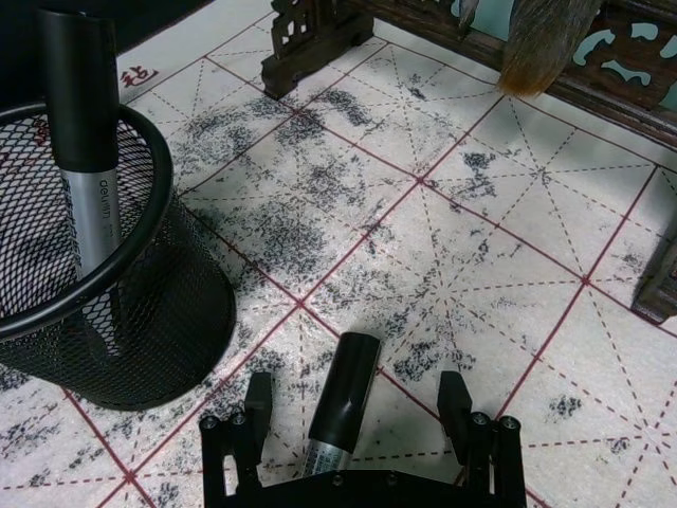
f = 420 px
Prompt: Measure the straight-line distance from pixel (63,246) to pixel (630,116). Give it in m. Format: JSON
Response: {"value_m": 0.281}

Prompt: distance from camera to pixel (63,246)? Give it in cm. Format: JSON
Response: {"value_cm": 21.5}

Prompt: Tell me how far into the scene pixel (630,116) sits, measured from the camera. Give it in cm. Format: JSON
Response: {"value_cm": 18.6}

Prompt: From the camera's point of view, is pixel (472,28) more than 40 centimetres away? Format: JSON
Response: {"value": false}

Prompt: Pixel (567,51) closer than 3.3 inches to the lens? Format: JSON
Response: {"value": false}

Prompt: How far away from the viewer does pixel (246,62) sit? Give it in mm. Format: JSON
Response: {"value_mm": 303}

